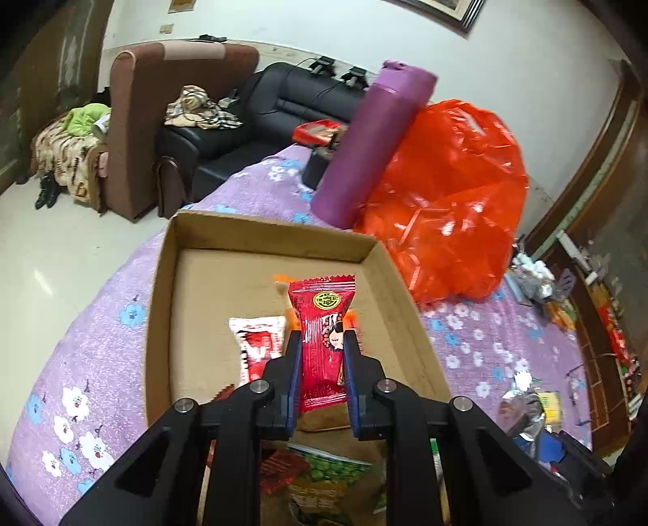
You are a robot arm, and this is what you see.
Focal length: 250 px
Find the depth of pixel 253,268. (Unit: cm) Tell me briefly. The distance from the camera to pixel 253,268 is 21.7 cm.
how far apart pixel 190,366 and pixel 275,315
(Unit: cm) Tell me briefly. Straight-line distance, pixel 190,366 to pixel 275,315: 7.9 cm.
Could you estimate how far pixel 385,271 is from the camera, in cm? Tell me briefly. The range from the camera to pixel 385,271 is 25.0 cm.
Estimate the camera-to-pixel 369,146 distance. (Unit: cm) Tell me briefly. From where the picture was taken, pixel 369,146 is about 24.6 cm away.
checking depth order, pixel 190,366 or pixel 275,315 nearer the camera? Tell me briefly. From the camera's viewpoint, the closer of pixel 190,366 and pixel 275,315 is pixel 190,366.
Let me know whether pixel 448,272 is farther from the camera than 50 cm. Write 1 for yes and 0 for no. 0
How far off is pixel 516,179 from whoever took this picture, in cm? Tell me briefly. The distance between the lens and pixel 516,179 is 21.5 cm.
